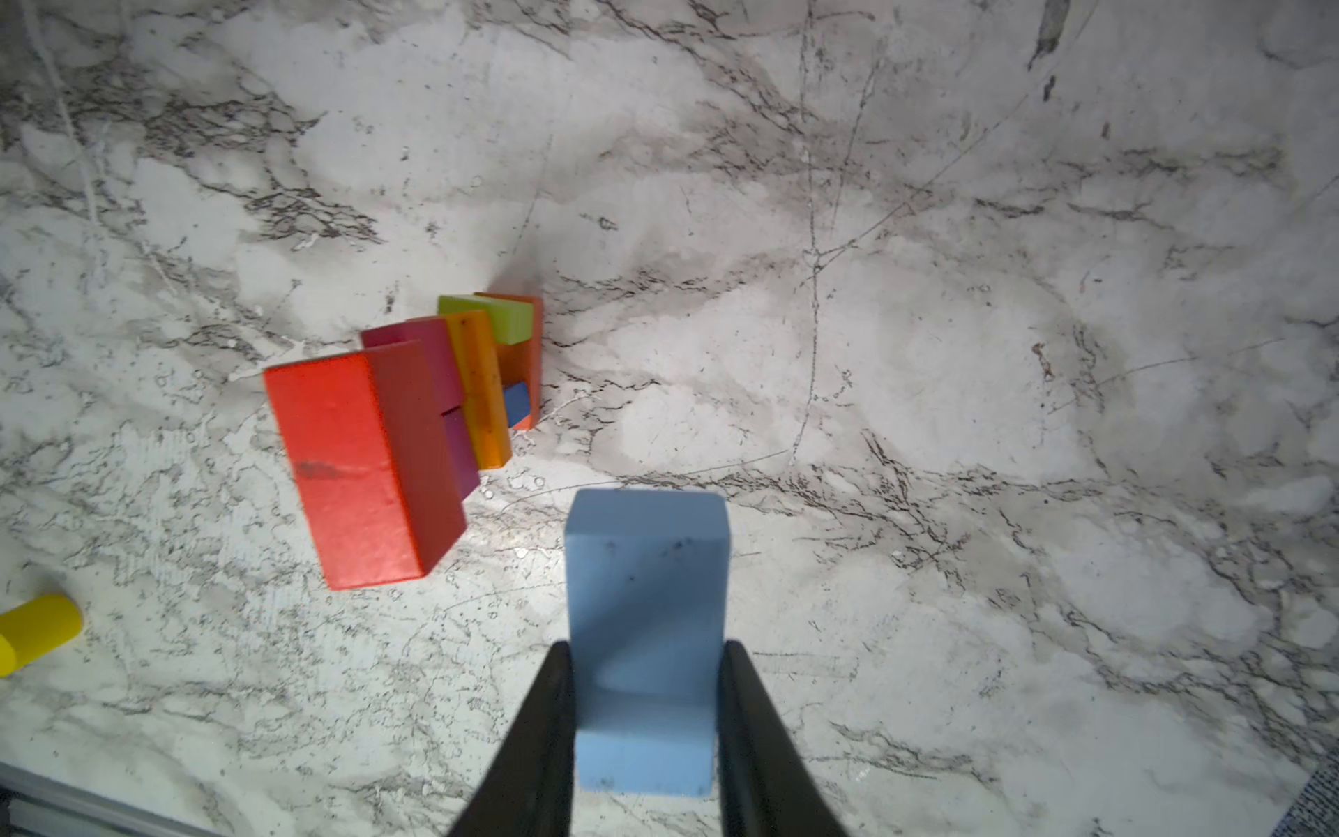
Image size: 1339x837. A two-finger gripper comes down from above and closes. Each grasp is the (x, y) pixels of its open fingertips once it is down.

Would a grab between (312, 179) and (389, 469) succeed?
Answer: No

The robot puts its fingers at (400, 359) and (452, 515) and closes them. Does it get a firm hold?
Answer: No

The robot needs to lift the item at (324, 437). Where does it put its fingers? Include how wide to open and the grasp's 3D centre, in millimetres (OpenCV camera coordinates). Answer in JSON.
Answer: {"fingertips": [[347, 311], [480, 557]], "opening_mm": 85, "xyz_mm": [-76, 11, 152]}

